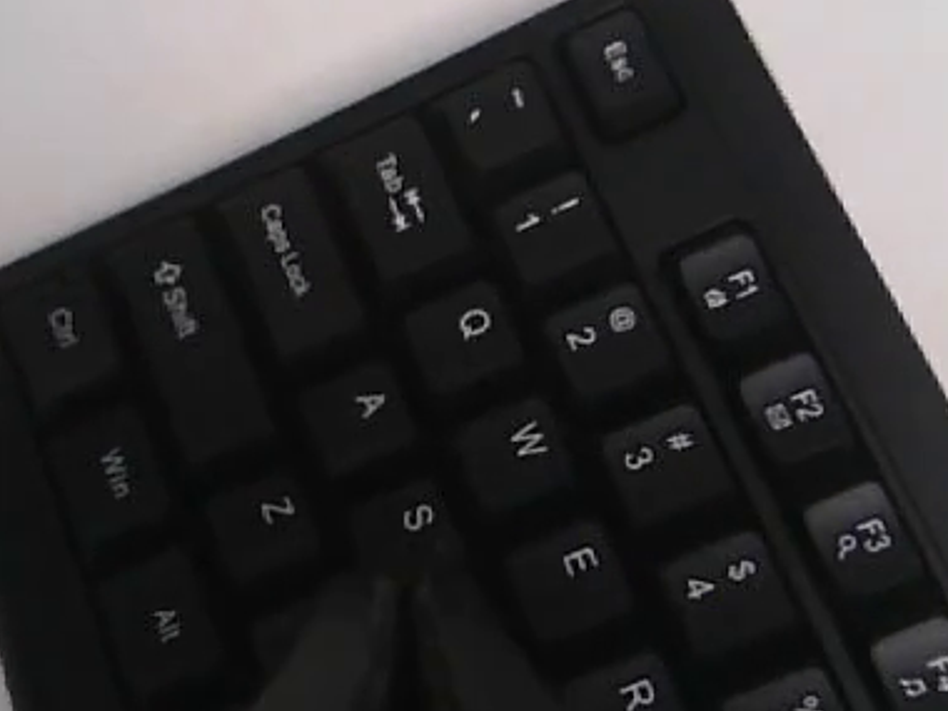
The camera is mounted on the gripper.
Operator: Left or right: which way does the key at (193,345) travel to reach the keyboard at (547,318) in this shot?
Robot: right
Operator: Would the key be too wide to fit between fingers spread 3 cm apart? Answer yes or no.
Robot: no
